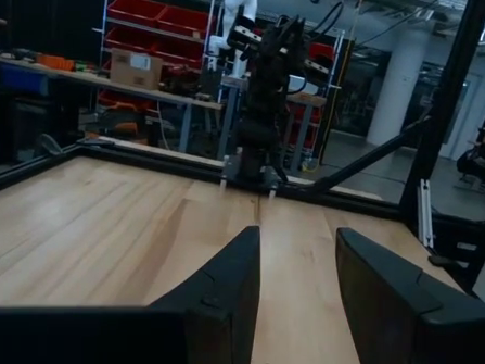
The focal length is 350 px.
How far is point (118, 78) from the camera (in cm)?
266.3
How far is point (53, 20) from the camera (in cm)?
384.6
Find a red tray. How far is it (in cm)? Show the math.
Position in the image: (131, 9)
Edges: (111, 4), (158, 15)
Span in pixels = √((158 − 111)² + (15 − 4)²) = 48 px
Physical span ≈ 52.8 cm
Depth = focal length × physical span / span in pixels = 350 × 52.8 / 48 = 385.0 cm
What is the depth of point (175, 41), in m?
3.89
